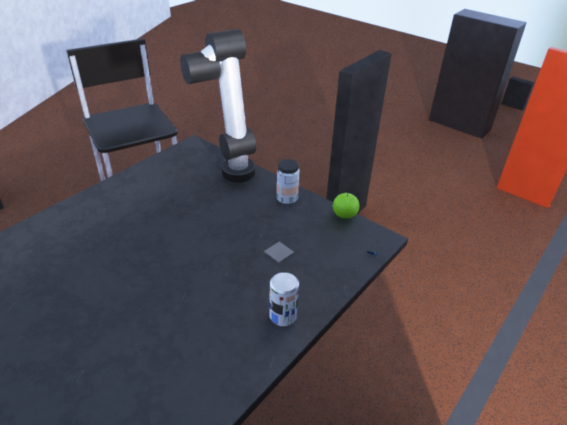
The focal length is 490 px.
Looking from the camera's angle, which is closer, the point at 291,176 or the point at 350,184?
the point at 291,176

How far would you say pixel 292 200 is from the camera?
4.977 feet

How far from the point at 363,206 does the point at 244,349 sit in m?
1.945

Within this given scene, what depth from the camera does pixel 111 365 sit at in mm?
1062

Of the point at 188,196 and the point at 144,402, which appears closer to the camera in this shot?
the point at 144,402

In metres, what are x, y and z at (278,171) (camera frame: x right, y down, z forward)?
(-0.014, -0.125, 1.469)

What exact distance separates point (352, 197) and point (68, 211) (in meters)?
0.859

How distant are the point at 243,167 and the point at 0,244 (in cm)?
74.2

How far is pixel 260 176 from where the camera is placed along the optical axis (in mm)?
1645

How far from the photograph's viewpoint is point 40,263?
1296 millimetres

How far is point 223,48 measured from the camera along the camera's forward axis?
1.392 meters

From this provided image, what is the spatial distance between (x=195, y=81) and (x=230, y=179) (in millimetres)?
341

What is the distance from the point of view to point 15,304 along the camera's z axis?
1.185 m

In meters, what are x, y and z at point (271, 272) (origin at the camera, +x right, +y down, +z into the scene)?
(-0.033, 0.160, 1.294)

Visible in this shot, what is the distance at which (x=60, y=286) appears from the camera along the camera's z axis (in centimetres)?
123.5

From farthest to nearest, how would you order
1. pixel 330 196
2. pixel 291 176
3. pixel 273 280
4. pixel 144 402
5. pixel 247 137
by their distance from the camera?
pixel 330 196
pixel 247 137
pixel 291 176
pixel 273 280
pixel 144 402

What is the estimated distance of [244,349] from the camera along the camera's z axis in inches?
43.39

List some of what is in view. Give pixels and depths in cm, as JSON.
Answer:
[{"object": "can", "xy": [283, 299], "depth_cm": 109.1}, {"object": "tile", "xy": [278, 252], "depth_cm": 134.9}, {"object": "jar", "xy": [288, 181], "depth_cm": 146.7}]
